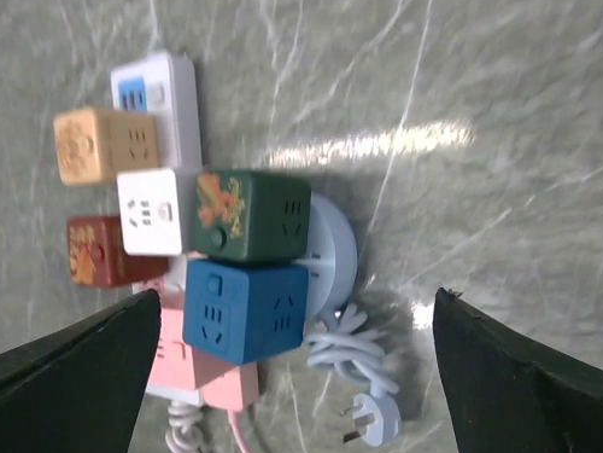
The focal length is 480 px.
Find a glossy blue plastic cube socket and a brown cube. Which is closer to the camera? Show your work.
Glossy blue plastic cube socket: pixel (244, 312), depth ≈ 28.5 cm
Brown cube: pixel (99, 260), depth ≈ 36.4 cm
Comparison: 28.5 < 36.4
Closer: glossy blue plastic cube socket
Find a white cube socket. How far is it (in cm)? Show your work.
Pixel: (154, 196)
Edges: (156, 169), (156, 255)
Span in pixels = 255 − 169 = 86 px
Actual span ≈ 5.9 cm
Depth = focal length × actual span ÷ span in pixels = 480 × 5.9 ÷ 86 = 32.9 cm
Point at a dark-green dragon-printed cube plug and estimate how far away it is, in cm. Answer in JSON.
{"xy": [251, 220], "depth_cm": 28.2}
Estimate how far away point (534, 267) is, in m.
0.29
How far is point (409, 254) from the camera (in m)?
0.33
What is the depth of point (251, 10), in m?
0.37
